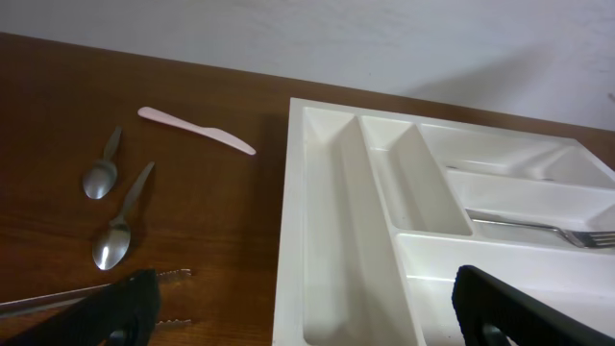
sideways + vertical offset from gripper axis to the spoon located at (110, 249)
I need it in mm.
left by 160 mm, down by 93 mm

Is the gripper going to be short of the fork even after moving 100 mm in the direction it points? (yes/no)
yes

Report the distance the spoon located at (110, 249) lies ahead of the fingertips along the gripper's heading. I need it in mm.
about 126 mm

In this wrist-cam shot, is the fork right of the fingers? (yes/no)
yes

